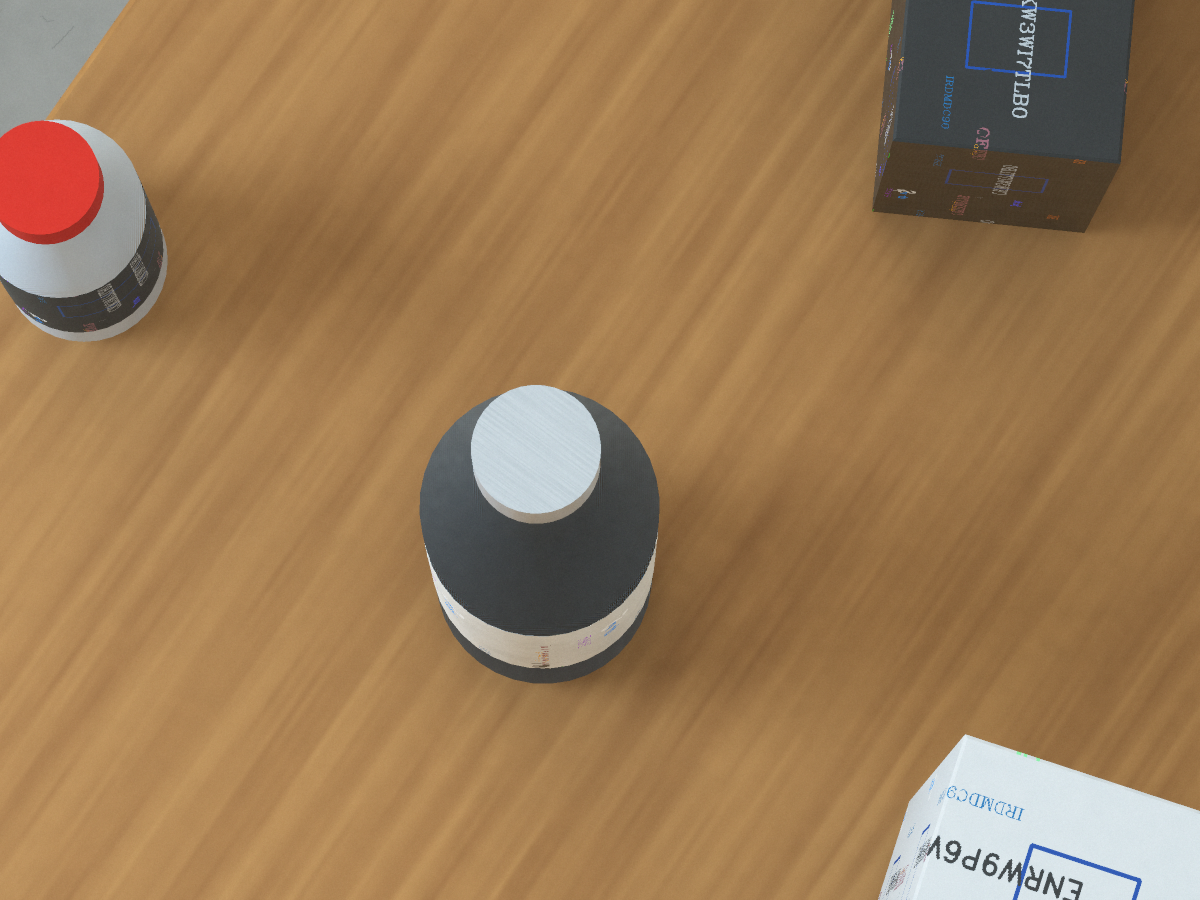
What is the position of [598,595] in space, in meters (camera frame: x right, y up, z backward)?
(0.000, -0.036, -1.188)

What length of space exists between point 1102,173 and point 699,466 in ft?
0.48

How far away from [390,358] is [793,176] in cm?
12.4

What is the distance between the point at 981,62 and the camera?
1.26 m

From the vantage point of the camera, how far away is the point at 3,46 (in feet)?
6.93

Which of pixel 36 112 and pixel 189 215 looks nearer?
pixel 189 215

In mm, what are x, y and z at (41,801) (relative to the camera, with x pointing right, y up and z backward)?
(-154, -97, -1325)

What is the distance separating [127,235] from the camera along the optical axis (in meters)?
1.27

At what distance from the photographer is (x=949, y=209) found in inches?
52.63

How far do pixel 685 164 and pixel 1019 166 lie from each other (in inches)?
4.63

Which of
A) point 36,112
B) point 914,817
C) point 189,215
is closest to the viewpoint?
point 914,817

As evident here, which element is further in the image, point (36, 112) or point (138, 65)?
point (36, 112)

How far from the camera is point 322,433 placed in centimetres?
134.1

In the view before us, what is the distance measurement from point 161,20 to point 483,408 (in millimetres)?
220

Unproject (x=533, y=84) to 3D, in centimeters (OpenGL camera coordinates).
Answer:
(-1.9, 10.3, -135.6)

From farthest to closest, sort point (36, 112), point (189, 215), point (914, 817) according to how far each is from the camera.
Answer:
point (36, 112), point (189, 215), point (914, 817)

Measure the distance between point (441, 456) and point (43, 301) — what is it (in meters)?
0.15

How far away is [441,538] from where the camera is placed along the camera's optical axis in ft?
3.89

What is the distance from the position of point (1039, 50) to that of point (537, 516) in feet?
0.77

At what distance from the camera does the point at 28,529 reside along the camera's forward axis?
1337 mm

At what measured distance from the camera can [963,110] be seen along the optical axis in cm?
126.0

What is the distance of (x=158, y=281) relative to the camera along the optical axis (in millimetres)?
1336
